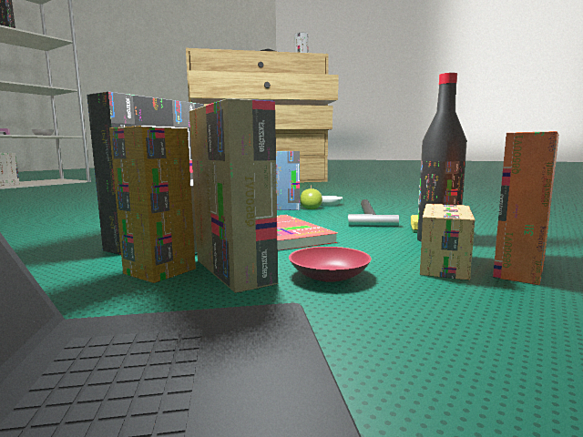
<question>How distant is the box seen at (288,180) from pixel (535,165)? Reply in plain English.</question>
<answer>roughly 684 millimetres</answer>
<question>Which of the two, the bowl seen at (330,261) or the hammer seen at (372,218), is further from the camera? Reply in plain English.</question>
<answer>The hammer, it's more distant.</answer>
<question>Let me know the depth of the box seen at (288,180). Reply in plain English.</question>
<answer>Depth: 1075 millimetres.</answer>
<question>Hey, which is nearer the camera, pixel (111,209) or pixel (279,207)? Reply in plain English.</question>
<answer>Closer: pixel (111,209)</answer>
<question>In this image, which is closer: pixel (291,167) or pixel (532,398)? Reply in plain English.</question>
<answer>Pixel (532,398) is in front.</answer>
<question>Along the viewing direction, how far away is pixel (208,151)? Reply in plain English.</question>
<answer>Roughly 503 millimetres from the viewpoint.</answer>
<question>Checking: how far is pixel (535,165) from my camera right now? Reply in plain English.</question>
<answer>Somewhere near 466 millimetres.</answer>
